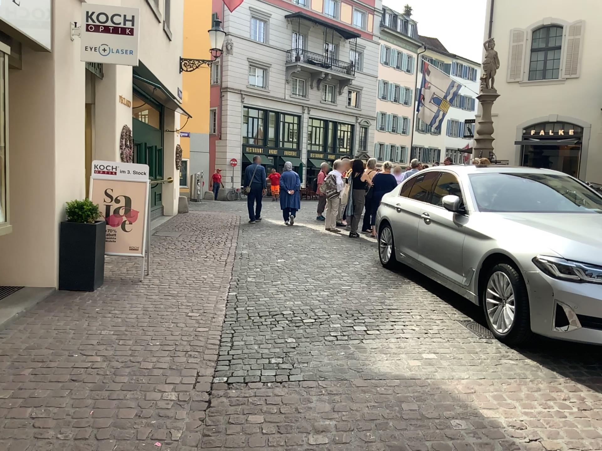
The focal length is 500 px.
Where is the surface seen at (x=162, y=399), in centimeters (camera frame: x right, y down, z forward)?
(-77, 100, 288)

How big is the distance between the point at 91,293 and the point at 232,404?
2718 millimetres

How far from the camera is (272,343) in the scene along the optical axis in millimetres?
3818

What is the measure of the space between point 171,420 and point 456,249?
3128 mm

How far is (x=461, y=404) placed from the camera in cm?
286

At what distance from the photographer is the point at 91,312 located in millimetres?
4363

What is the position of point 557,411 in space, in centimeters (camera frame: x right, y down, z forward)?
(146, 104, 280)

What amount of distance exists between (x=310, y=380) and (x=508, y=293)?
1733mm

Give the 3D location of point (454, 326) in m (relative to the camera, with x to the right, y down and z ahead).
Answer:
(1.35, 0.86, 4.27)

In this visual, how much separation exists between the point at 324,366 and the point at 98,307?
228 cm

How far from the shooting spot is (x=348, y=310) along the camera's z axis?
4.68 meters

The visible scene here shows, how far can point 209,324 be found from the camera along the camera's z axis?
423 cm

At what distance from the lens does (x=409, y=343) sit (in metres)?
3.86

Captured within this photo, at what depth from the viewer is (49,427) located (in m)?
2.51

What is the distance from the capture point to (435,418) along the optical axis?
2703mm

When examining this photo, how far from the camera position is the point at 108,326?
158 inches
